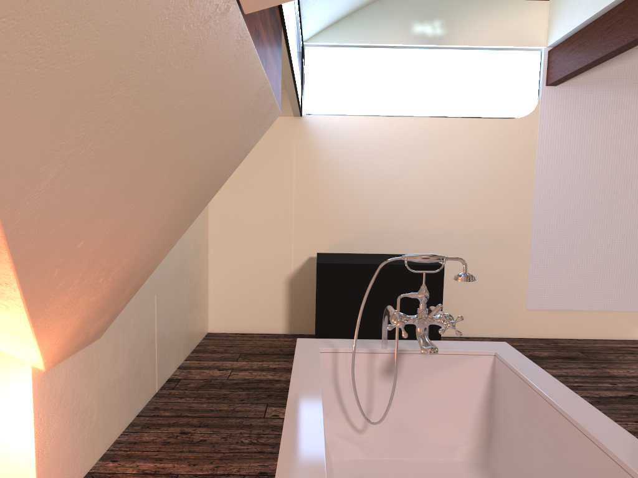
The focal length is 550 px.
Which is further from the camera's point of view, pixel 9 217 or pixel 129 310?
pixel 129 310

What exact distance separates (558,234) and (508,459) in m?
3.51

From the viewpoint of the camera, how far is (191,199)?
2017 mm

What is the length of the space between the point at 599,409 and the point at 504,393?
1767 millimetres

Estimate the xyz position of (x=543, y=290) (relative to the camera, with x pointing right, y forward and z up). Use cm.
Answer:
(199, 490, -27)

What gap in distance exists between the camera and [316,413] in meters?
1.37

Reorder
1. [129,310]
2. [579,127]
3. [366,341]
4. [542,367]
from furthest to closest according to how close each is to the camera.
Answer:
[579,127] > [542,367] > [129,310] > [366,341]

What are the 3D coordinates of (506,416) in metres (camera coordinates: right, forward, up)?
(0.62, 1.83, -0.52)

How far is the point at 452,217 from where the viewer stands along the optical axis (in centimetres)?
482

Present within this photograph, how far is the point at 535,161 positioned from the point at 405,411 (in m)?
3.50

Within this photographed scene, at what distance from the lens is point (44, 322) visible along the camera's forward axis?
4.93 feet

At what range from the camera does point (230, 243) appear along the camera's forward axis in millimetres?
4842

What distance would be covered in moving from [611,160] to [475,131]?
1.21 metres

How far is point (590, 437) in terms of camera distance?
1276 millimetres

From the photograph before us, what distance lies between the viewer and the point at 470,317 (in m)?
4.93

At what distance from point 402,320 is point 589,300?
383cm

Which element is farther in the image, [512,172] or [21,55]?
[512,172]

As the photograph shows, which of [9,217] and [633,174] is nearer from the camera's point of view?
[9,217]

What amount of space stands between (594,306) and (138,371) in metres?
3.93

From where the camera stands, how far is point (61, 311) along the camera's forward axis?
62.1 inches

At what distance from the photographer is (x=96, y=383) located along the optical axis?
8.02 ft

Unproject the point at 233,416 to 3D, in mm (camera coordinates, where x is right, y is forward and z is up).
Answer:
(-471, 3035, -857)

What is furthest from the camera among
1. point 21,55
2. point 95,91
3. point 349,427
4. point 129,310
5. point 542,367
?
point 542,367
